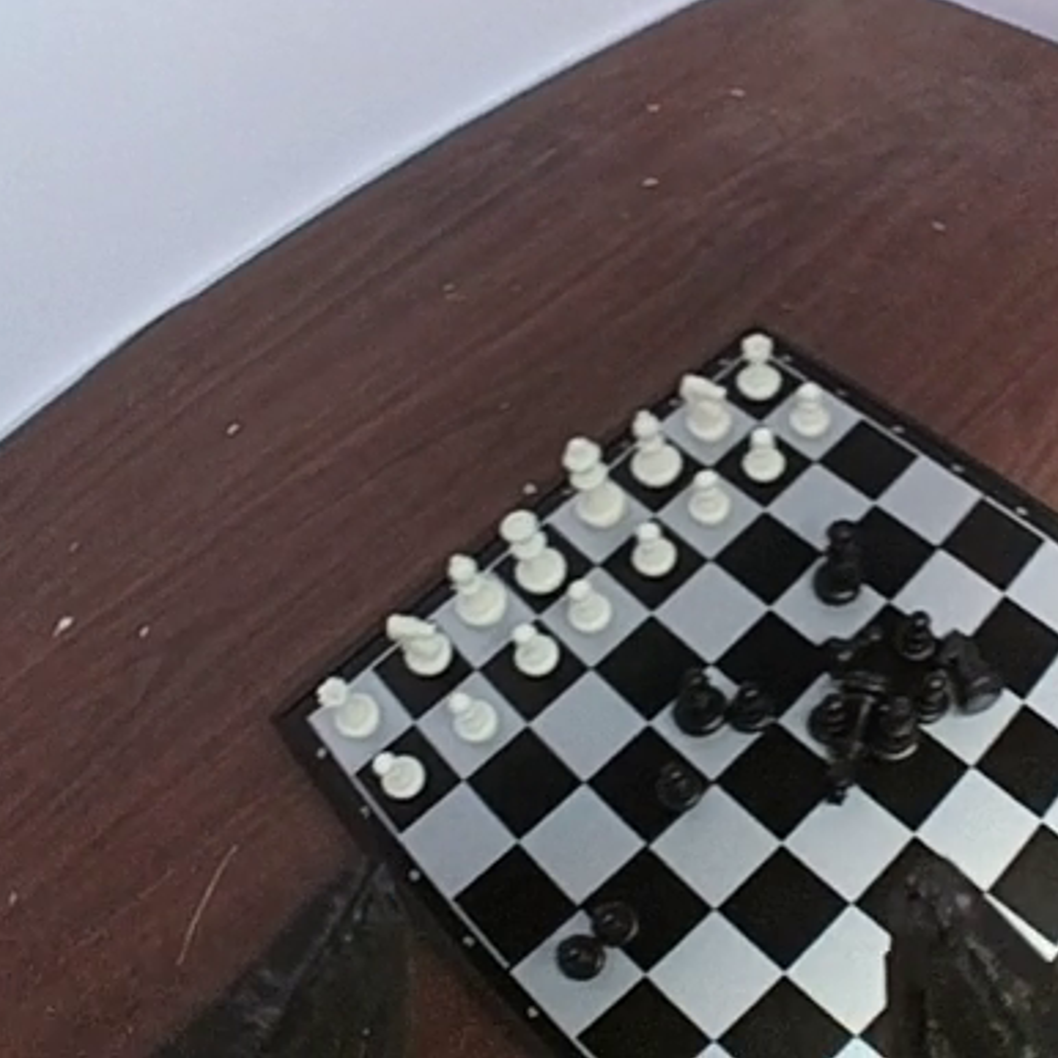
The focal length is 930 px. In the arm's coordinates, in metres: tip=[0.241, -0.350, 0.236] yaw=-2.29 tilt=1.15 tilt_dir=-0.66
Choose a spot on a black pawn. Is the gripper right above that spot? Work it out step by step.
Black pawn: at (842, 568)
Where the gripper would land: (728, 1032)
Offset right in the picture ≈ 0.050 m
Offset up in the picture ≈ 0.163 m
Picture right, in the arm's axes = (cos(yaw), sin(yaw)) = (cos(-2.29), sin(-2.29)) = (-0.659, -0.752)
Picture up, in the arm's axes = (-sin(yaw), cos(yaw)) = (0.752, -0.659)
Move = offset right × picture right + offset up × picture up = 0.050 × (-0.659, -0.752) + 0.163 × (0.752, -0.659) = (0.090, -0.145) m
New position = tip + move = (0.241, -0.350) + (0.090, -0.145) = (0.331, -0.495) m
Distance to move = √(0.090² + (-0.145)²) = 0.171 m
Lined up (within 0.02 m)? 0.171 ≥ 0.02, so no
